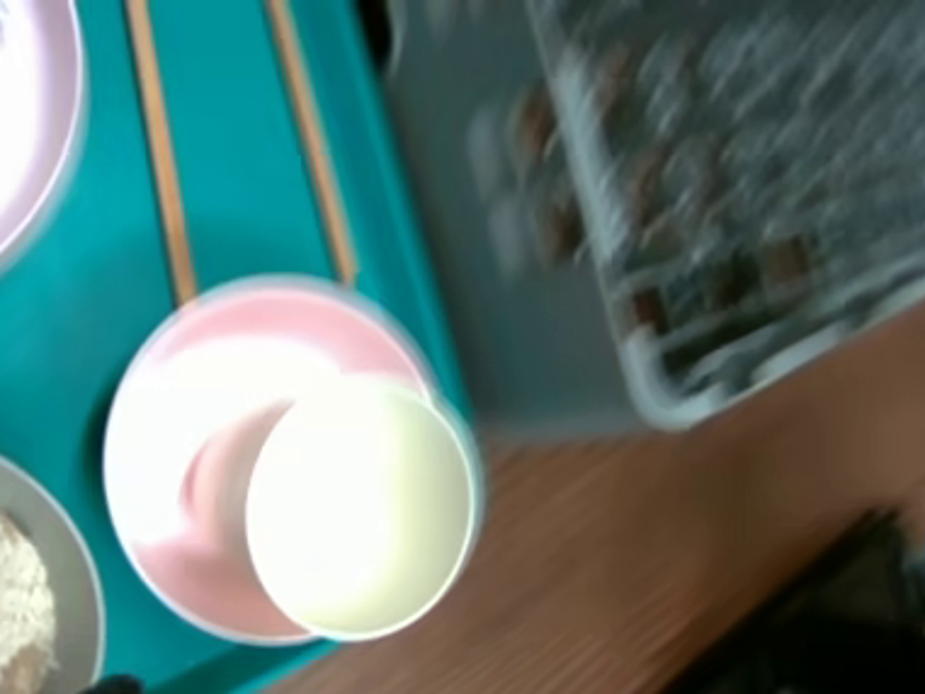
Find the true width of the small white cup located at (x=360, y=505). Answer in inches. 3.3
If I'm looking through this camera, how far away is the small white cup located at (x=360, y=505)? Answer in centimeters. 31.2
